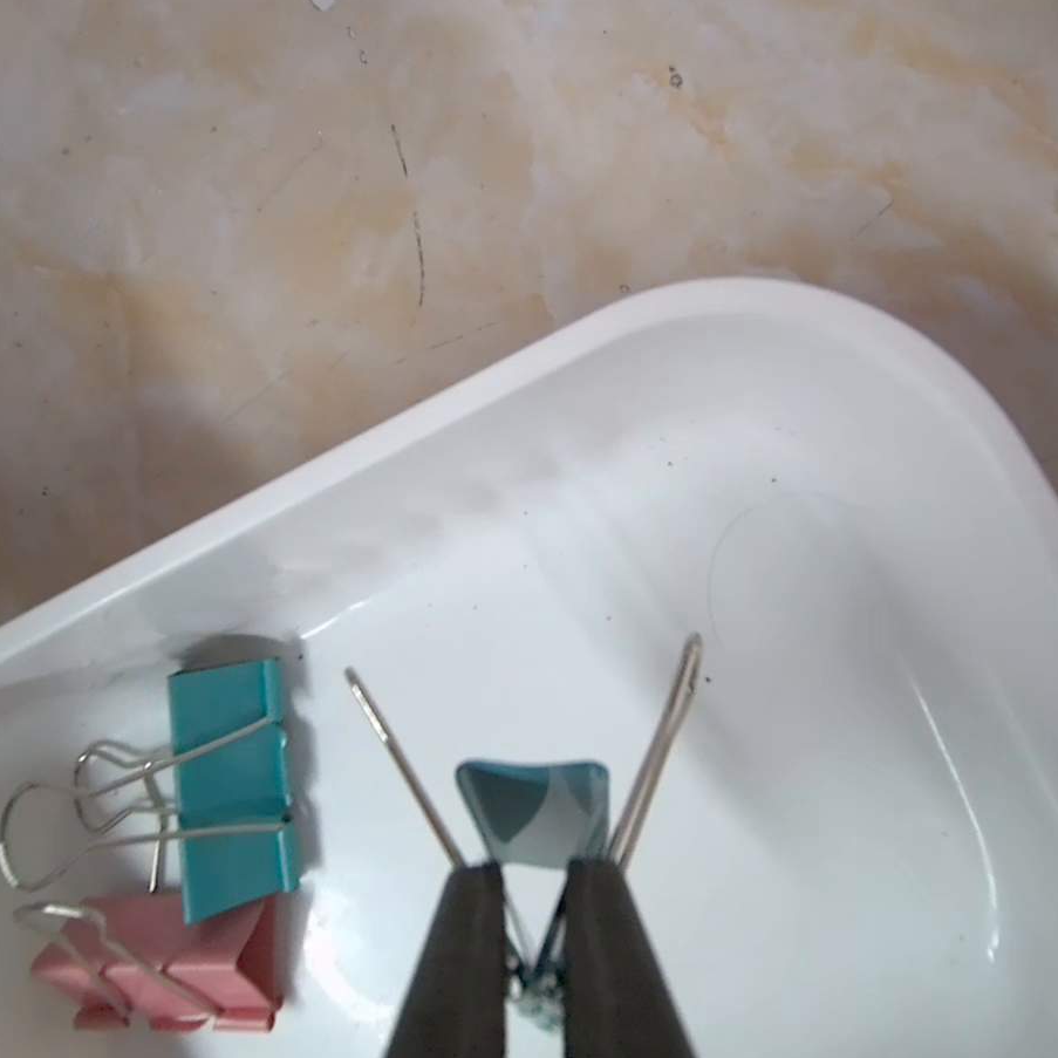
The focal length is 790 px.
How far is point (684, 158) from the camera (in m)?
0.199
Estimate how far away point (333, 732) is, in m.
0.194
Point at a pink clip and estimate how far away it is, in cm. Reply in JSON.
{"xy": [195, 975], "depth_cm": 17.6}
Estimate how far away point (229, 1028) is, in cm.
18.5
